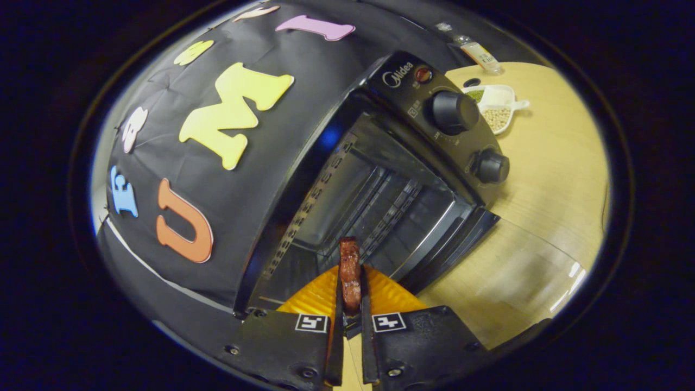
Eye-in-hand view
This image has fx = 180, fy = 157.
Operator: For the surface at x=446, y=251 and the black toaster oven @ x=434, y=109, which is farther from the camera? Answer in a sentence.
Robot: The surface at x=446, y=251 is the more distant one.
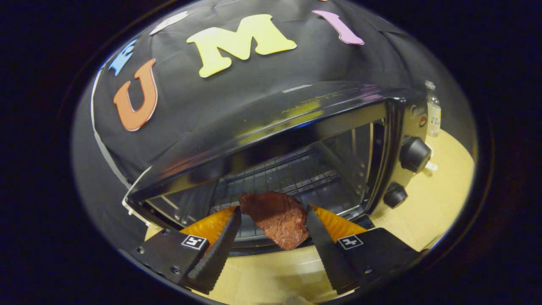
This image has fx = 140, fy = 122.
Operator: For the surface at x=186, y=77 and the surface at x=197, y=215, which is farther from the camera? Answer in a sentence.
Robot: The surface at x=186, y=77 is the more distant one.
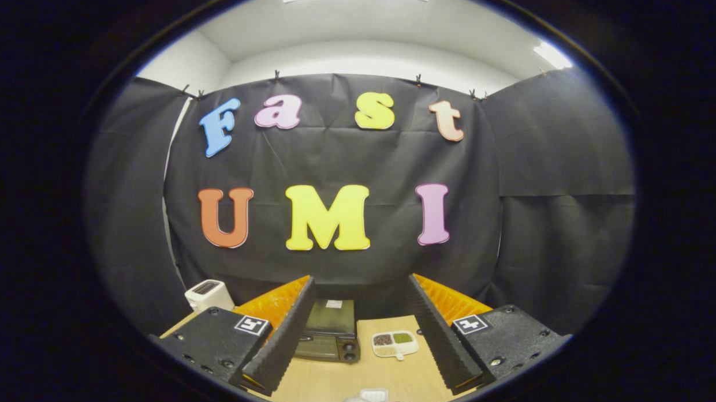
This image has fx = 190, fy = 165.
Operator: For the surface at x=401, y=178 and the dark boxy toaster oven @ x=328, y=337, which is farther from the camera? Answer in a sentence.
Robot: The surface at x=401, y=178 is the more distant one.
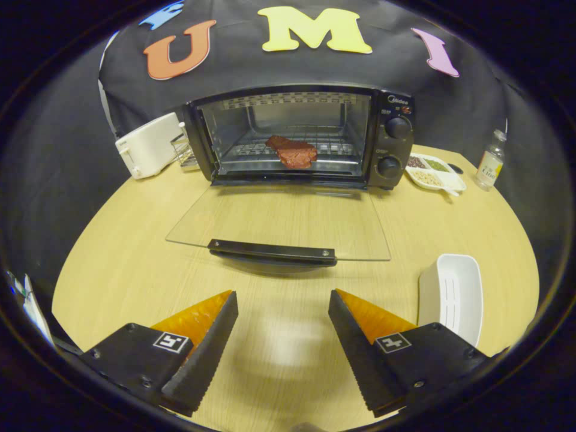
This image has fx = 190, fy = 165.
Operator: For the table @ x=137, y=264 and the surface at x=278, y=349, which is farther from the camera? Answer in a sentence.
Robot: The table @ x=137, y=264 is the more distant one.
